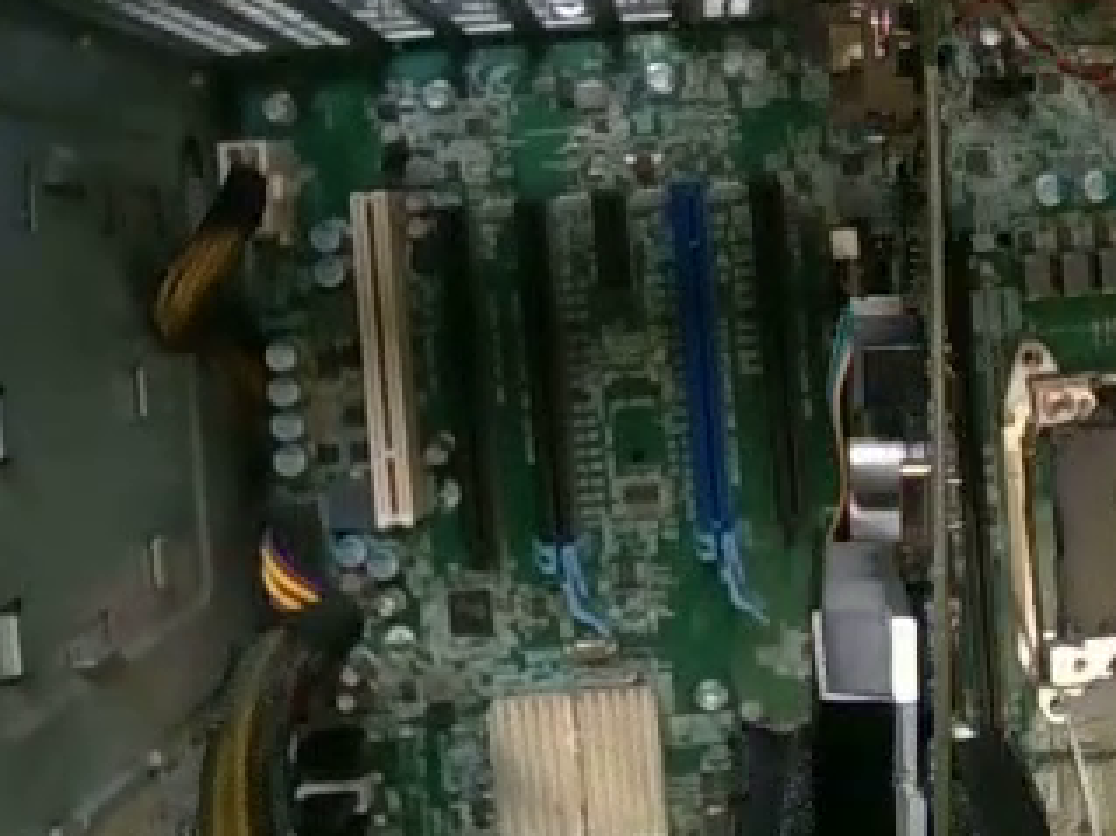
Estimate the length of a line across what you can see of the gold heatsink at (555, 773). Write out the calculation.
Actual span: about 4.4 cm
Endpoints: (496, 779), (663, 763)
Apparent span = sqrt((663 - 496)^2 + (779 - 763)^2) = 168 px
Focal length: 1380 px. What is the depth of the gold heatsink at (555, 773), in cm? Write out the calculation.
Distance = focal length * actual span / apparent span = 1380 * 4.4 / 168 = 36.1 cm
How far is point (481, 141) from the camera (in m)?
0.366
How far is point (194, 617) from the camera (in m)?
0.322
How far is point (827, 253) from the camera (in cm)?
37.0
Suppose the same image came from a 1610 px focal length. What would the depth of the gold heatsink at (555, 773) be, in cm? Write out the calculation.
Distance = focal length * actual span / apparent span = 1610 * 4.4 / 168 = 42.2 cm
